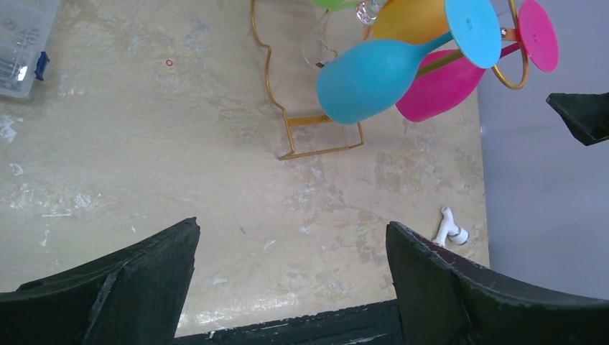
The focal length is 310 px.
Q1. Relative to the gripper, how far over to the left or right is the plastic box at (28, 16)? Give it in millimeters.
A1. left by 312 millimeters

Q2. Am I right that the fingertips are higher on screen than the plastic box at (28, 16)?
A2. no

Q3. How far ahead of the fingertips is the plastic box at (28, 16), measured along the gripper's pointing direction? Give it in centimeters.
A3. about 28.9 centimeters

